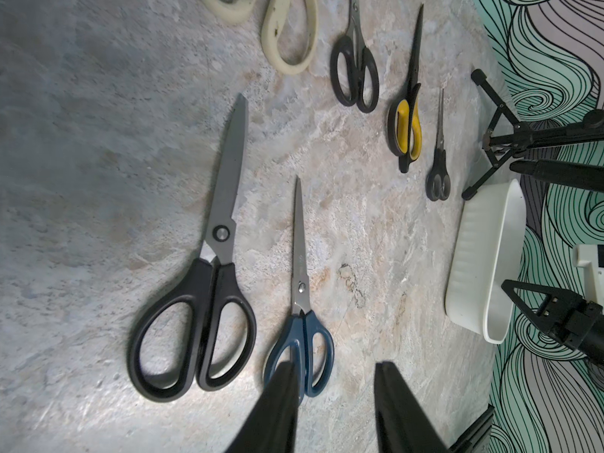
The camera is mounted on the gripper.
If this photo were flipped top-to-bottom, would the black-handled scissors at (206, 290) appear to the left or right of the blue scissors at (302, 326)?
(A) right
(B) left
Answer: (B) left
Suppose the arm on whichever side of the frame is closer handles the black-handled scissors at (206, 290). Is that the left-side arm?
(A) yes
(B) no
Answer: (A) yes
